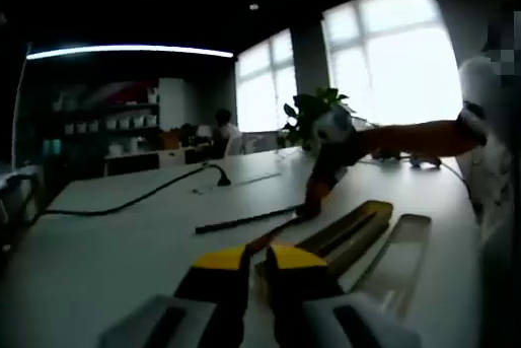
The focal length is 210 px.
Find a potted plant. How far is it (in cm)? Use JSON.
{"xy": [310, 107], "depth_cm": 105.8}
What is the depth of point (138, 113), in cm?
421.1
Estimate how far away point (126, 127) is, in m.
3.995
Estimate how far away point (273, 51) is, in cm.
348.6
